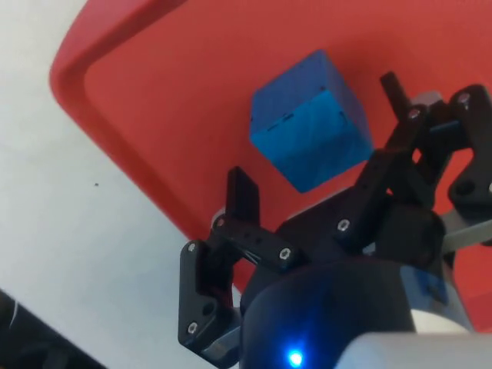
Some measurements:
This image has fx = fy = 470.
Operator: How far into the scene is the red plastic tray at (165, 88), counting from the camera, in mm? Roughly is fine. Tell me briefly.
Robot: Estimated at 289 mm.
